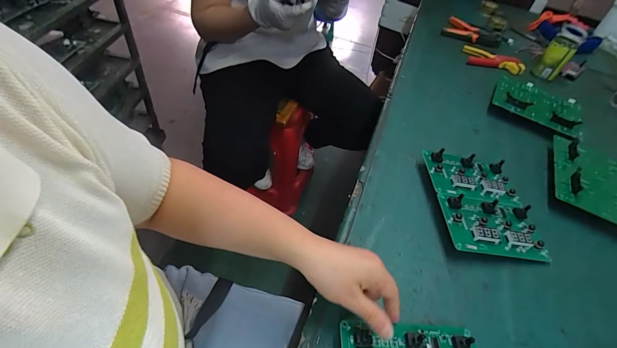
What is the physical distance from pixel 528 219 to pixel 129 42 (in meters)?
1.197

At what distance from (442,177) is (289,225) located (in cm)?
31.2

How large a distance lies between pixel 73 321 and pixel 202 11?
2.783 ft

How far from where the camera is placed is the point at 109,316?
0.204m

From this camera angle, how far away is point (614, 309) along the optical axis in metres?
0.430

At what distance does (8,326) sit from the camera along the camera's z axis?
157mm

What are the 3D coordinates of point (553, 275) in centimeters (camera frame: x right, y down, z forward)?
(36.2, 14.8, 45.8)

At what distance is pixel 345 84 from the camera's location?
1.026 metres

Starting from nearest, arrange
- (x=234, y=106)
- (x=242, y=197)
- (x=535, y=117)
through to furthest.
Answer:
(x=242, y=197)
(x=535, y=117)
(x=234, y=106)

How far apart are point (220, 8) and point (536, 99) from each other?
81.1 cm

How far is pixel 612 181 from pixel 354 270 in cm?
57.2

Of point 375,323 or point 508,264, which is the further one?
point 508,264

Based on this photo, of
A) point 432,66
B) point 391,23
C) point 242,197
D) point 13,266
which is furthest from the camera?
point 391,23

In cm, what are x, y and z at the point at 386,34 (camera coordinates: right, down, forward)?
(44.1, -77.9, 179.0)

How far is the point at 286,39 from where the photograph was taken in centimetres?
91.1

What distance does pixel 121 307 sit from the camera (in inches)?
8.32

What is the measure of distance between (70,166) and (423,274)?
1.349ft

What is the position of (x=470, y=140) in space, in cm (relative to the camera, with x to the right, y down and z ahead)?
(34.2, -7.2, 66.4)

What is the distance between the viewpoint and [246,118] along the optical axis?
40.99 inches

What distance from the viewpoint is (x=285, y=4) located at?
27.30 inches

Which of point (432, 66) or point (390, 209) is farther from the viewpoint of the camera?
point (432, 66)

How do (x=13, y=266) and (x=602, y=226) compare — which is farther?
(x=602, y=226)

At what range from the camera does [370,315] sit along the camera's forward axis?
0.323 meters
